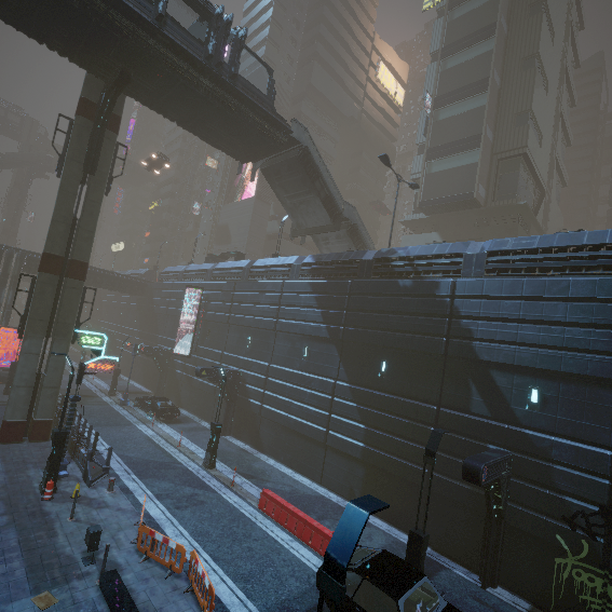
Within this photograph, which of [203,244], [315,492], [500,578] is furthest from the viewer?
[203,244]

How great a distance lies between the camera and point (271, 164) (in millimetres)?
26044

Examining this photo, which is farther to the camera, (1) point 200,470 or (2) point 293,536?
(1) point 200,470

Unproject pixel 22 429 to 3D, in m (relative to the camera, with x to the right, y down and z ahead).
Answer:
(-15.05, 6.52, 17.66)

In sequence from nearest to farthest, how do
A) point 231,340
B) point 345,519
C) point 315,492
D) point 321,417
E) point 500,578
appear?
point 345,519 → point 500,578 → point 315,492 → point 321,417 → point 231,340

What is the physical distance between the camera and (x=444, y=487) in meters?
14.9

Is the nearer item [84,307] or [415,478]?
[415,478]

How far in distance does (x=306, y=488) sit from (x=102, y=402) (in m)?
19.9

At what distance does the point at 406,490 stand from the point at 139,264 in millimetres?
71049

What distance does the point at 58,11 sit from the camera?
15006mm

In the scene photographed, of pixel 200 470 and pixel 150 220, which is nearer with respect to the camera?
pixel 200 470

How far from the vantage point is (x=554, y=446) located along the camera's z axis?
41.9ft

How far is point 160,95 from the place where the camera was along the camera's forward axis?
1958 centimetres

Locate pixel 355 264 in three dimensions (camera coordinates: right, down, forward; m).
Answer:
(2.99, -2.48, 21.23)

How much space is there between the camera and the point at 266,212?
168ft

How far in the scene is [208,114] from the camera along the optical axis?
814 inches

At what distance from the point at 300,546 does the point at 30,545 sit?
29.8 feet

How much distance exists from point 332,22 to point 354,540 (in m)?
67.7

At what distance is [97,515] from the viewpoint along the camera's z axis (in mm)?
12704

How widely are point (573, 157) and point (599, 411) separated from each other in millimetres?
92858

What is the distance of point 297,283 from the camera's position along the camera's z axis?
935 inches

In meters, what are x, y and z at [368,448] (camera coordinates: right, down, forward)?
(3.19, 7.33, 17.70)

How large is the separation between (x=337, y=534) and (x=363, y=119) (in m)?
67.4
